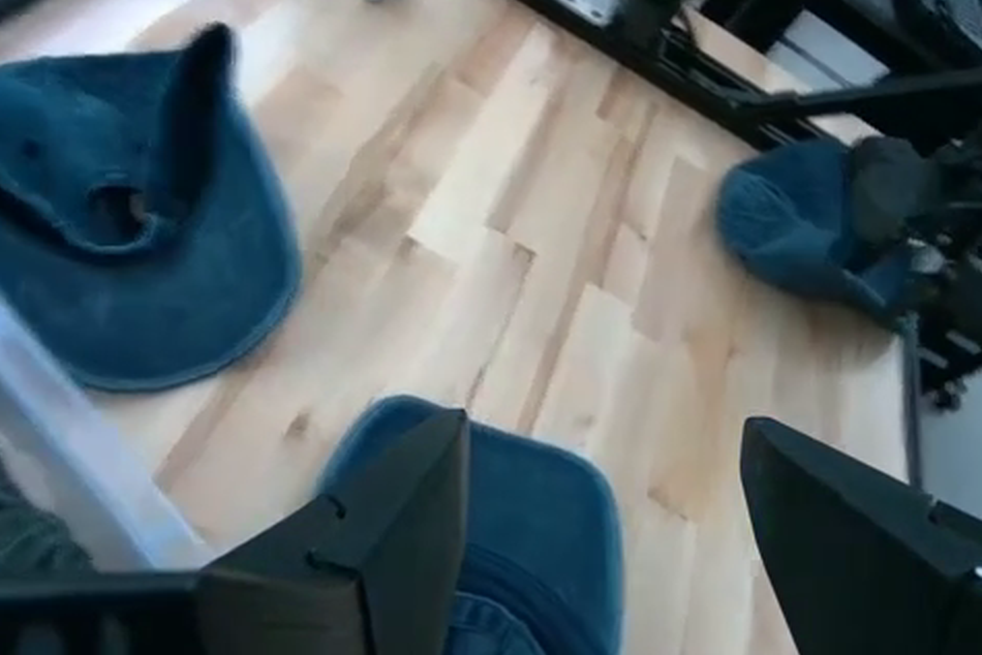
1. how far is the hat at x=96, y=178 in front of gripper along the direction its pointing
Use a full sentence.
The approach-axis offset between the TCP and the hat at x=96, y=178 is 26.4 cm.
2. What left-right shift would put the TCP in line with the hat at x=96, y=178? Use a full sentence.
The side-to-side move that centers the gripper on the hat at x=96, y=178 is 25.7 cm left.
